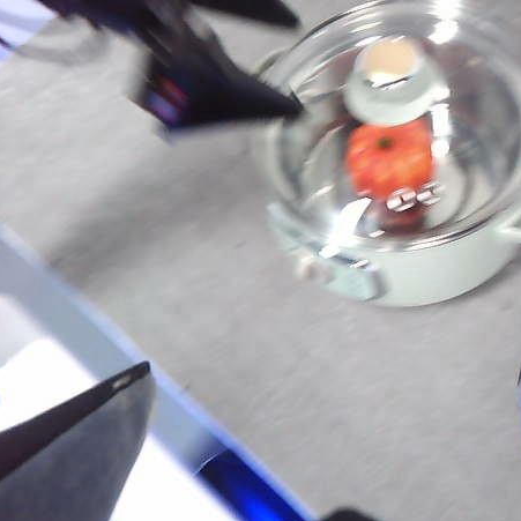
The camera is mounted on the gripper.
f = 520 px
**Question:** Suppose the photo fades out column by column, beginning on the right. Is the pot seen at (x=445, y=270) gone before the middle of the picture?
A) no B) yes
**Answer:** B

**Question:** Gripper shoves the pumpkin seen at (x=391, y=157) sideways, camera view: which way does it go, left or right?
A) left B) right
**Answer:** B

